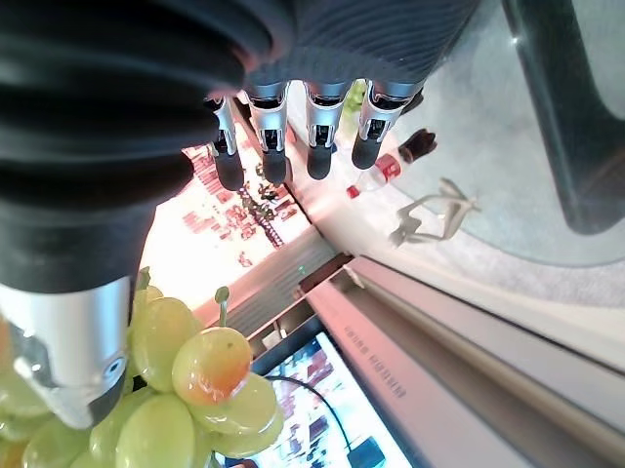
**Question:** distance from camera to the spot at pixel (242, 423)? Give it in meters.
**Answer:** 0.118 meters

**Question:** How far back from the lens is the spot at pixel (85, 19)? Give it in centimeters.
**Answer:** 3.5 centimeters

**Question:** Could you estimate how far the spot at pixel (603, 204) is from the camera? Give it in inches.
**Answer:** 19.3 inches

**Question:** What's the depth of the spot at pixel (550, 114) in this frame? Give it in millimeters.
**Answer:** 463 millimeters

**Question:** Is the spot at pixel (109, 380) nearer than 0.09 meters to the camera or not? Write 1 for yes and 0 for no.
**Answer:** 1

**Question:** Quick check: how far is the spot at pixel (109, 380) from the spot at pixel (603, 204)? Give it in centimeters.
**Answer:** 67.9 centimeters

